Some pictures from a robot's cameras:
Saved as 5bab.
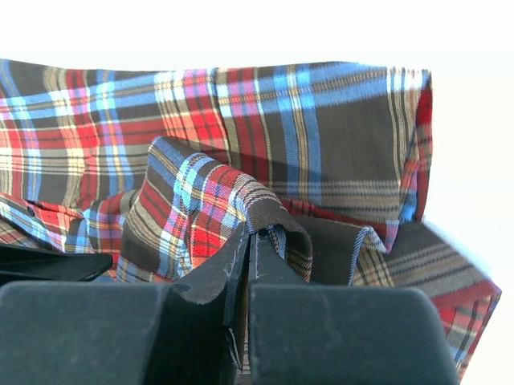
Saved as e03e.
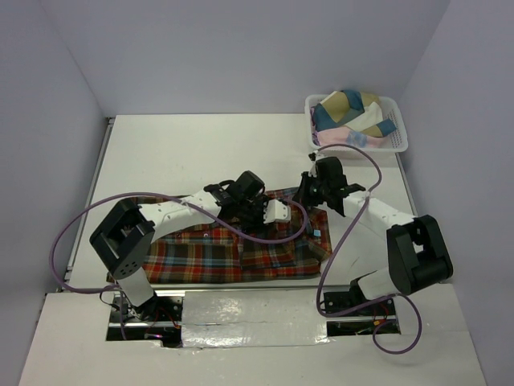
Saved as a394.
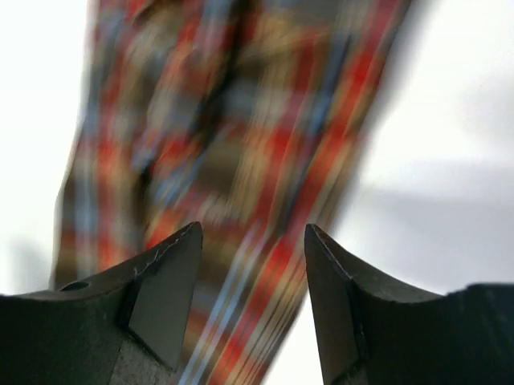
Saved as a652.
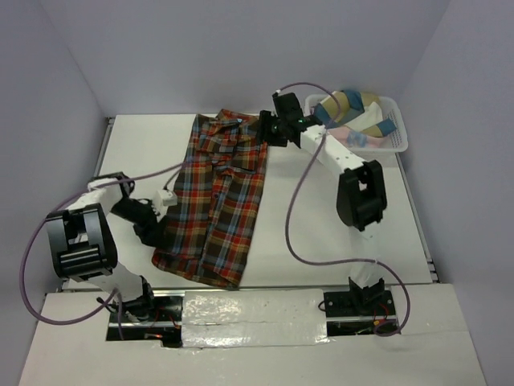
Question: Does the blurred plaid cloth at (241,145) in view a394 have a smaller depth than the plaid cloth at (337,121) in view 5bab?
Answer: No.

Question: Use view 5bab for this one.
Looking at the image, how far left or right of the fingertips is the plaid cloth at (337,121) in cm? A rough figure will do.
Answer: 4 to the right

